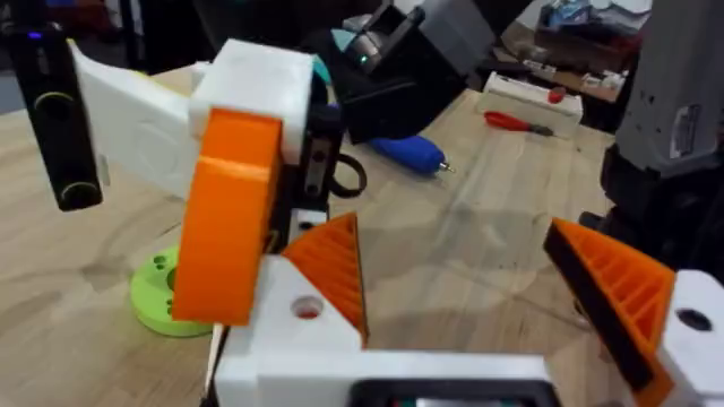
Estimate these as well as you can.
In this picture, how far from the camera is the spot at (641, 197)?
0.339 m

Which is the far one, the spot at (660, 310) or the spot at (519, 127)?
the spot at (519, 127)

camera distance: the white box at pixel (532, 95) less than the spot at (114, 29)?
yep

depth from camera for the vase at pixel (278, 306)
vase not visible

